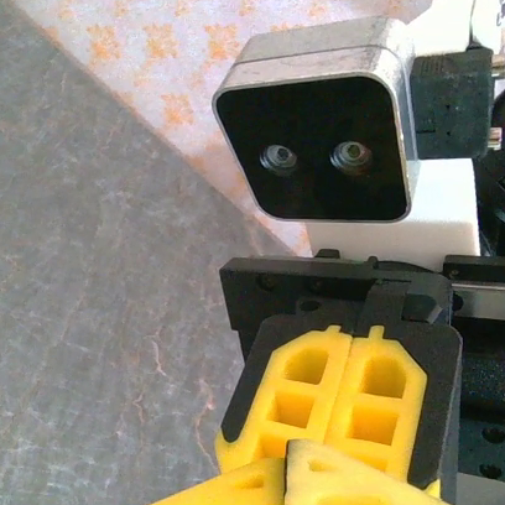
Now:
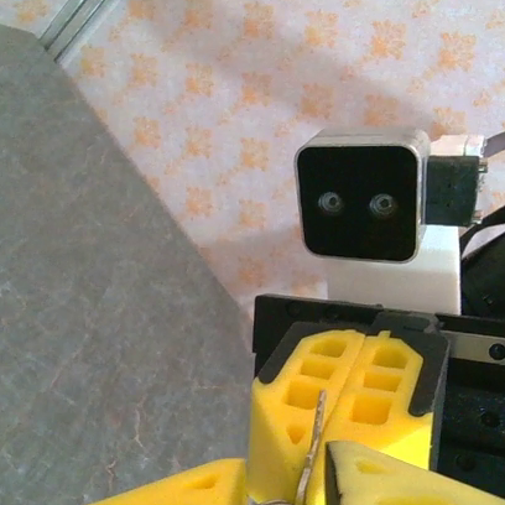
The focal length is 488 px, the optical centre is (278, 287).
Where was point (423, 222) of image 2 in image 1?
moved
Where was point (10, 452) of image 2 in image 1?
[36, 409]
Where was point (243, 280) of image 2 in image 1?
[242, 183]
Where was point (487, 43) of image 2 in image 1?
out of view
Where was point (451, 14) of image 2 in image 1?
out of view
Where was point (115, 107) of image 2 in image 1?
[63, 19]
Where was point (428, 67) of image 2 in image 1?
out of view
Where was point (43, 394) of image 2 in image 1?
[56, 348]
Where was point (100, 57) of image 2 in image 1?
out of view
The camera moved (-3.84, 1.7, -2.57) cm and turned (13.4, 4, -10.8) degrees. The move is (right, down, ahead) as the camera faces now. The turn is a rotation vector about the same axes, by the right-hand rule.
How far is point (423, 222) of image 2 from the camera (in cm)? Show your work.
In image 1: it moved, so can't triangulate
Depth ≈ 16.7 cm
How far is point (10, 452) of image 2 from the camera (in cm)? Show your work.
In image 1: (36, 409)
Lens distortion: small
With the camera's turn undone = (36, 409) rotated by (-13.4, -4, 10.8) degrees = (-63, 488)
Disparity in x = -63 - 10 = -73 px
Pixels from centre = -63 - 278 = -341 px
Depth = (focal length × move right - pixels from centre × move ahead) / disparity = (488 × (-3.84) - (-341) × (-2.57)) / (-73) = (-1873.92 - 876.37) / (-73) = -2750.29 / (-73) = 37.7 cm
